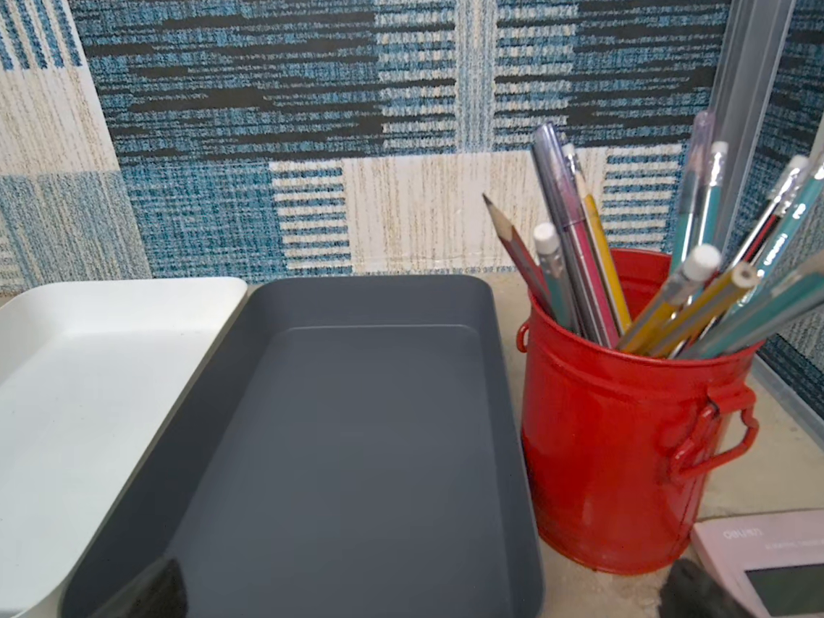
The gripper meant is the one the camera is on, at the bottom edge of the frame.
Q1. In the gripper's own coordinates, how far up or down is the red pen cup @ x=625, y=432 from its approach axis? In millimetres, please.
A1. You'd move 35 mm down.

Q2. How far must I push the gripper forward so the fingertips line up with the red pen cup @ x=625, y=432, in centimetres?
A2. 8.9 cm in the pointing direction.

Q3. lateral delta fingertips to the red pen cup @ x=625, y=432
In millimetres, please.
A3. That's 80 mm to the right.

